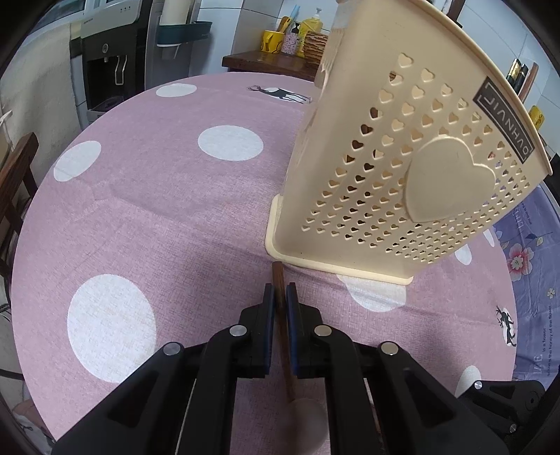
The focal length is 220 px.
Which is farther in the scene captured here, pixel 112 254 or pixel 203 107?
pixel 203 107

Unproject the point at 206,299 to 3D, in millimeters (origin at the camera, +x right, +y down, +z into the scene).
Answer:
(-44, 38, 118)

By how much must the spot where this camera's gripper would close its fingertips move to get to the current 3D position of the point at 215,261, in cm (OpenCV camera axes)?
(-4.1, -1.8, 0.2)

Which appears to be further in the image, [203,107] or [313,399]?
[203,107]

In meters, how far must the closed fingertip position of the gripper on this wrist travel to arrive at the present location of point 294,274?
0.02

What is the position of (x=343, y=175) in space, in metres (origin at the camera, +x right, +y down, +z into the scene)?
(0.026, -0.024, 0.083)

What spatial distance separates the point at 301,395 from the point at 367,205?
4.35 inches

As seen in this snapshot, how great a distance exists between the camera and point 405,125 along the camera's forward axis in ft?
0.19

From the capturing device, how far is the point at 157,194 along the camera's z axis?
0.15m

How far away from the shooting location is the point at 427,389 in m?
0.04

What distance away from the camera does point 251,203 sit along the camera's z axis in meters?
0.17

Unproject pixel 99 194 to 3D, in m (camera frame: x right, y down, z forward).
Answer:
(-0.155, -0.035, 0.133)

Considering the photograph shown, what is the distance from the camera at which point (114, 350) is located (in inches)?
3.26

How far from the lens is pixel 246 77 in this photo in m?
0.35

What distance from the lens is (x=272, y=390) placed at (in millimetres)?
97

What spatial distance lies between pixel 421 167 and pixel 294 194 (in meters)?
0.06

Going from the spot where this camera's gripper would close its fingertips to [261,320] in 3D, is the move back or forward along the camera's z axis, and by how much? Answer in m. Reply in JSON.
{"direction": "back", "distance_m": 0.044}

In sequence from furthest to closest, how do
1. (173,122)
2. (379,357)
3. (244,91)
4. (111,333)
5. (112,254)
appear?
1. (244,91)
2. (173,122)
3. (112,254)
4. (111,333)
5. (379,357)

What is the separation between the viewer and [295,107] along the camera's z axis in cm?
30.0

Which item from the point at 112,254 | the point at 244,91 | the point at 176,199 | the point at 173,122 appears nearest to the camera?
the point at 112,254

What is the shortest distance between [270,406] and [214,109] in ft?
1.04

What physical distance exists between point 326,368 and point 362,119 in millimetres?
86

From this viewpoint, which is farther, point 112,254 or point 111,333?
point 112,254

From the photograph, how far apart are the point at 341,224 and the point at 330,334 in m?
0.06

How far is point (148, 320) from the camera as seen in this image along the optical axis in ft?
0.33

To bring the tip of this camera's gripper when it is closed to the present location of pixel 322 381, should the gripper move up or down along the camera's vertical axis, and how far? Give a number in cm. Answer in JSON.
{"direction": "down", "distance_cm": 5.3}

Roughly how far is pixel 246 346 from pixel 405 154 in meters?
0.09
